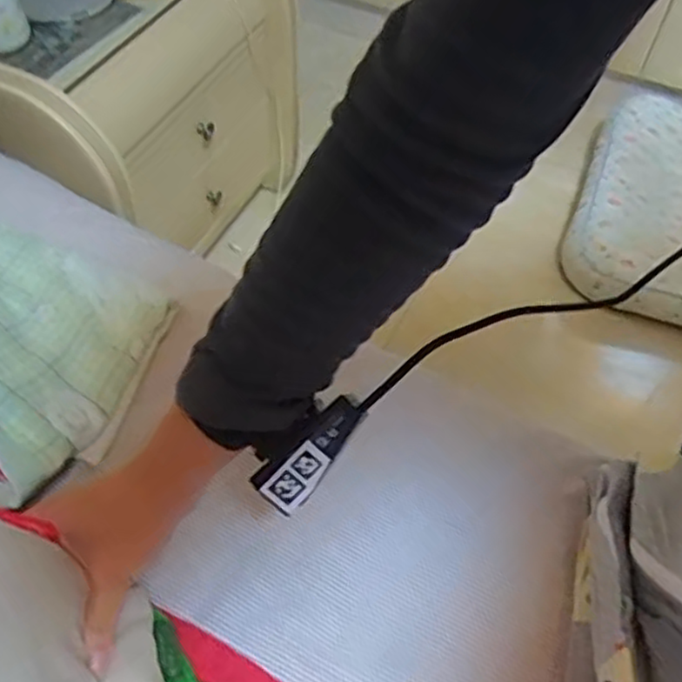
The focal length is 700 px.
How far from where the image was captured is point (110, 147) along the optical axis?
82.7 cm

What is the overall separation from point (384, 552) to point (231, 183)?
2.602 feet

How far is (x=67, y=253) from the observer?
0.596 meters

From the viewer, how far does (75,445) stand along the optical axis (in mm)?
492

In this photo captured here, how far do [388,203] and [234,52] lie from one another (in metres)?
0.793

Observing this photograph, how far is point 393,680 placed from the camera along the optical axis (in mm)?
462

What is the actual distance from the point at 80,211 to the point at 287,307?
417mm

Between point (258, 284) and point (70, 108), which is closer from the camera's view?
point (258, 284)

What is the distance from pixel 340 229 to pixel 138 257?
1.137 feet

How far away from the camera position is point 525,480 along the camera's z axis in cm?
54.2

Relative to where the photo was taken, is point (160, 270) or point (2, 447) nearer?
point (2, 447)

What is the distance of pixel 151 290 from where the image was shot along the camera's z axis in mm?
581

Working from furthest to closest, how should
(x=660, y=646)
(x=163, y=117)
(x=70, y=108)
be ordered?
1. (x=163, y=117)
2. (x=70, y=108)
3. (x=660, y=646)

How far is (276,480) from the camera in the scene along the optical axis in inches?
15.03

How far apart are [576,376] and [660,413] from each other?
0.138 metres

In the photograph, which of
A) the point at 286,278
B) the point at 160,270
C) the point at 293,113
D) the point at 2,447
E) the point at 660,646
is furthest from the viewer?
the point at 293,113

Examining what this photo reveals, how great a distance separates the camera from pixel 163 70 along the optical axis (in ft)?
2.858

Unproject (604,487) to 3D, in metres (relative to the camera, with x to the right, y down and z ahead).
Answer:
(0.174, 0.097, 0.486)

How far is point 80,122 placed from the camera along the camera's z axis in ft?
2.591

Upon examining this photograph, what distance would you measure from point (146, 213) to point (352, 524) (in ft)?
1.928

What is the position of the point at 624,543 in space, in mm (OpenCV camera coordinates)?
(170, 121, 445)

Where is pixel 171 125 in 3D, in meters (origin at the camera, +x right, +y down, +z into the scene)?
(-0.231, -0.294, 0.920)

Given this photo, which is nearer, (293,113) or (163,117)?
(163,117)
